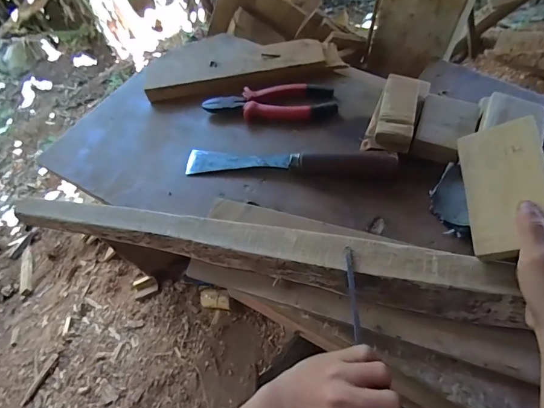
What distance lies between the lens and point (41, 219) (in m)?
0.425

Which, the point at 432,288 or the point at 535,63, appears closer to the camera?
the point at 432,288

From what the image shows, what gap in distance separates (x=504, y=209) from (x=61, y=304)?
59.16 inches

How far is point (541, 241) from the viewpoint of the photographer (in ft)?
0.900

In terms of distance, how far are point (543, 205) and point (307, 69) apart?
36.1cm

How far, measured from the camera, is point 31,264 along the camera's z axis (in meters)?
1.927

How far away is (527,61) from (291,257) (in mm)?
1906

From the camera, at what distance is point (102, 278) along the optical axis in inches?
53.12

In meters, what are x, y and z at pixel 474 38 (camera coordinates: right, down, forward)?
(1.146, -0.931, 2.010)

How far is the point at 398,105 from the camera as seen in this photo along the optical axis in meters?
0.450

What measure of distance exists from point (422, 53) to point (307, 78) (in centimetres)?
34.8

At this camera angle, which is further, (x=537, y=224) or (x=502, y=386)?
(x=502, y=386)

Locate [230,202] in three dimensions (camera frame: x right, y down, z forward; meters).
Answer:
(-0.049, -0.001, 0.429)

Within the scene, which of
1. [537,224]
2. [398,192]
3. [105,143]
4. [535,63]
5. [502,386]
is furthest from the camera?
[535,63]

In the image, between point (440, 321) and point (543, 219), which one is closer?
point (543, 219)

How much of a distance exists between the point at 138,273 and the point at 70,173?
2.939 feet

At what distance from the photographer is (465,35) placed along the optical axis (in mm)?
2036

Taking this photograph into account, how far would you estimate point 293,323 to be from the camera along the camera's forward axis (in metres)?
0.411

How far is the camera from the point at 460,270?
0.329m

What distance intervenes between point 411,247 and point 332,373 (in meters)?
0.147

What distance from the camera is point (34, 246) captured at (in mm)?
2082

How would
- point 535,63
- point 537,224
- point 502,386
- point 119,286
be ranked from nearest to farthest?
point 537,224 → point 502,386 → point 119,286 → point 535,63

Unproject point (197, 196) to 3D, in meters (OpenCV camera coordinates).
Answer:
(-0.094, -0.009, 0.455)
